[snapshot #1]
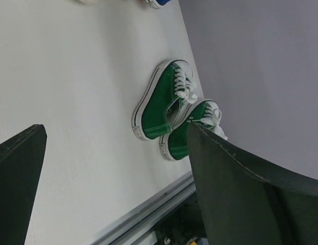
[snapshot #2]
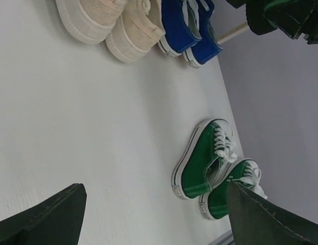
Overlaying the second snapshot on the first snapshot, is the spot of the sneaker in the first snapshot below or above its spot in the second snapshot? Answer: above
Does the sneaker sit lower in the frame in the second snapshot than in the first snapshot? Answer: yes
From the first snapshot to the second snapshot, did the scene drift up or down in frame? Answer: down
